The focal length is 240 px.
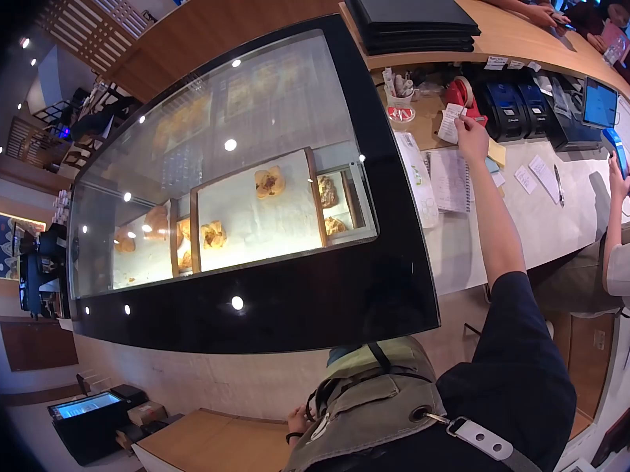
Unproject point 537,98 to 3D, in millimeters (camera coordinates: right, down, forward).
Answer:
(672, -437, 407)

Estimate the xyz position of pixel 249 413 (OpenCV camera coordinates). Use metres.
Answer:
(-0.544, 1.379, 1.465)

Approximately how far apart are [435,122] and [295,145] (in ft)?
4.143

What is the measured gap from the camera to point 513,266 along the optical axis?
30.2cm

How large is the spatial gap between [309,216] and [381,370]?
372mm

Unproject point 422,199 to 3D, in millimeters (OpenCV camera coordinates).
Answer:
(218, -74, 455)

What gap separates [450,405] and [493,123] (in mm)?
678

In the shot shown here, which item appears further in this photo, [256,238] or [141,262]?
[141,262]

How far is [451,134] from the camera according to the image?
20.39 inches

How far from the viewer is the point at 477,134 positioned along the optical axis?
0.421 meters

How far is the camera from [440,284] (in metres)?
0.524

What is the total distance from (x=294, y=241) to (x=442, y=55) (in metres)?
0.591

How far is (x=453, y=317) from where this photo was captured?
121.4cm

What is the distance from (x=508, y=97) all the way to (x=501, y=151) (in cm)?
17.4

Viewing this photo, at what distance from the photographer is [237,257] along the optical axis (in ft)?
1.824

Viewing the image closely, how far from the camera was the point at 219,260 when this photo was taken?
57.0 cm

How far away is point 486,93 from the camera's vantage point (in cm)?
46.7

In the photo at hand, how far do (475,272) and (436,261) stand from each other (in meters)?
0.112

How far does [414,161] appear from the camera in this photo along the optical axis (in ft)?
1.552
